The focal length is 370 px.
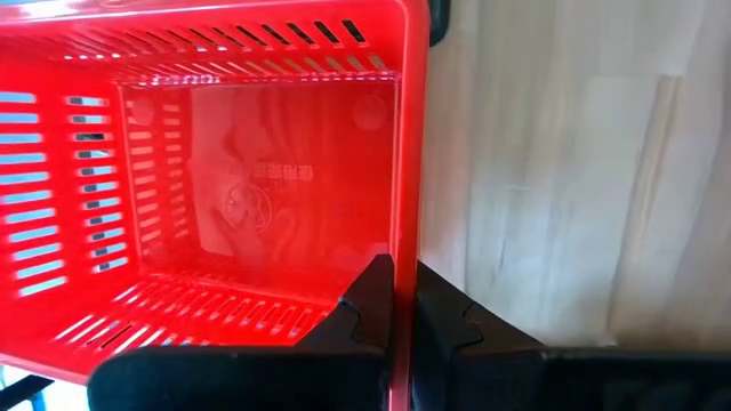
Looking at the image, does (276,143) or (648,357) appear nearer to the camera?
(648,357)

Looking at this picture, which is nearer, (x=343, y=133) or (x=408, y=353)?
(x=408, y=353)

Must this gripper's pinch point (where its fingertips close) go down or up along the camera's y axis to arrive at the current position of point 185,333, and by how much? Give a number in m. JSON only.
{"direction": "down", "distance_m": 0.044}

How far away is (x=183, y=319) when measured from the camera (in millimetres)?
199

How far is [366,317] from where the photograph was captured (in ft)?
0.22

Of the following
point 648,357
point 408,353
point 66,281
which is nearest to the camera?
point 648,357

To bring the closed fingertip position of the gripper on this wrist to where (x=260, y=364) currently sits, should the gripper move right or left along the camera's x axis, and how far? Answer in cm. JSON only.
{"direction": "left", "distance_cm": 2.0}

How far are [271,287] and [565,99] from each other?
201mm

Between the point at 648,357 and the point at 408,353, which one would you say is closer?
the point at 648,357

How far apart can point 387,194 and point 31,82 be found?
19.0 centimetres

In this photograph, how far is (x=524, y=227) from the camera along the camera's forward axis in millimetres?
222

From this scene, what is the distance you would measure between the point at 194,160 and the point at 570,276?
0.24 m

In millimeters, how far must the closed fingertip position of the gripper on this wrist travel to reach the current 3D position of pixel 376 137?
102

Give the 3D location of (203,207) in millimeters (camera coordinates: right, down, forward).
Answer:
(-105, -1, 235)

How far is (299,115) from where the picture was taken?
0.668 ft

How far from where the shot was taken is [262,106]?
0.21 meters

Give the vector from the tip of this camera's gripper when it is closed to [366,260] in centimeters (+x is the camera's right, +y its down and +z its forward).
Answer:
(-1.1, 1.0, 9.9)

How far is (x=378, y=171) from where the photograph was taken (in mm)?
197

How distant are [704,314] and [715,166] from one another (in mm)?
83

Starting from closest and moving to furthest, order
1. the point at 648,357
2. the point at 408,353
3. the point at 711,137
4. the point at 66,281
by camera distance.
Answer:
the point at 648,357 < the point at 408,353 < the point at 711,137 < the point at 66,281

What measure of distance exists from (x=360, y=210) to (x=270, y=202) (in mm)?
57

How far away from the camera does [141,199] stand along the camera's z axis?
0.24 meters

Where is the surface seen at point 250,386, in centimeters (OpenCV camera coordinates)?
(-1.1, 1.7, 3.4)

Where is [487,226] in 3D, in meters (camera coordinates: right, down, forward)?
(0.074, 0.011, 0.229)

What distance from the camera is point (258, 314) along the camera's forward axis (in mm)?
205

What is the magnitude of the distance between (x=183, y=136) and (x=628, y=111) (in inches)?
10.01

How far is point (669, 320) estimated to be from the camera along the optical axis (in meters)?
0.21
